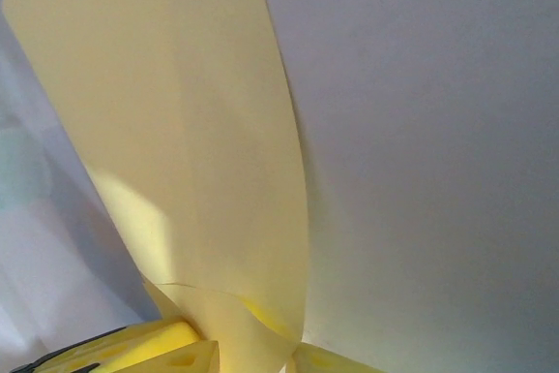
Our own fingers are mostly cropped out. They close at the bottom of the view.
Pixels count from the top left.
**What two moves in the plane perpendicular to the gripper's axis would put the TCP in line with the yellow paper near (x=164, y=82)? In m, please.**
left: 0.022 m, then up: 0.061 m

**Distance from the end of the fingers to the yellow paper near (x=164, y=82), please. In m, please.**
0.072 m

